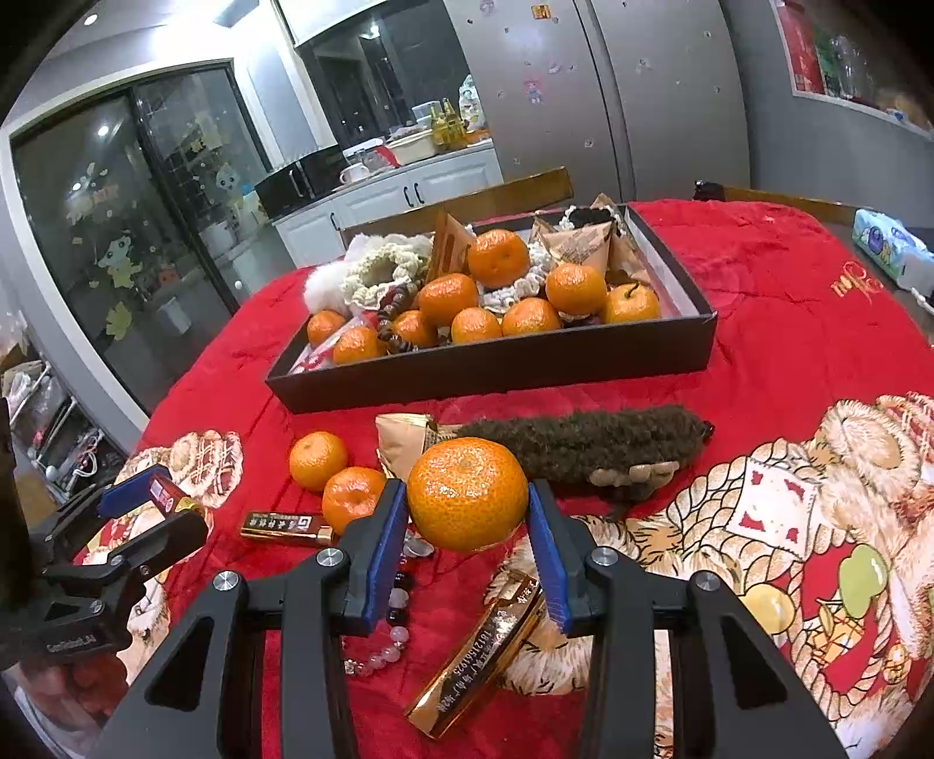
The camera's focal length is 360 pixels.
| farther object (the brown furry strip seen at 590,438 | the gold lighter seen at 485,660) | The brown furry strip |
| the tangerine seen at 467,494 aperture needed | 3.8 centimeters |
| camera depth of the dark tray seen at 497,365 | 20.6 centimeters |
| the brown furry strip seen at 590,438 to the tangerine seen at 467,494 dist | 6.5 centimeters |
